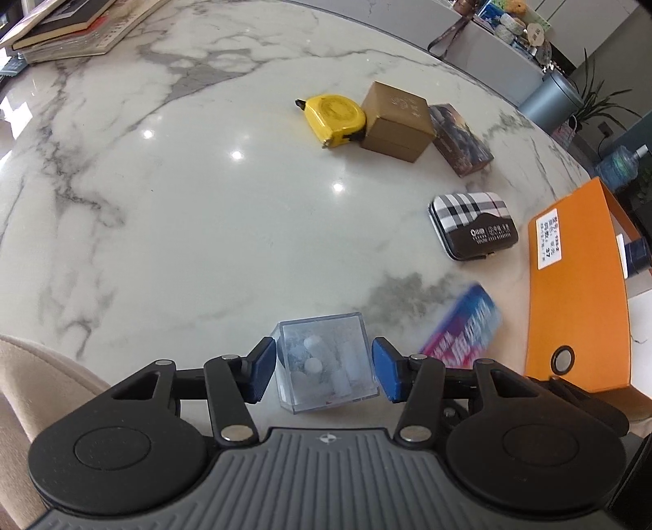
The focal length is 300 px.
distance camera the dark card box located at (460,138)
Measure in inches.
Depth: 11.2 in.
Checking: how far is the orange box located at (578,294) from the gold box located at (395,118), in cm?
I get 22.8 cm.
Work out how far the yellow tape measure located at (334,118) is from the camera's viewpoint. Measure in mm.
241 mm or so.
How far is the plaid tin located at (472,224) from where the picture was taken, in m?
Roughly 0.246 m from the viewpoint.
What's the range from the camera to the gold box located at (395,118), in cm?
23.0 cm.
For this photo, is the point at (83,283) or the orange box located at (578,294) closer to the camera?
That would be the point at (83,283).
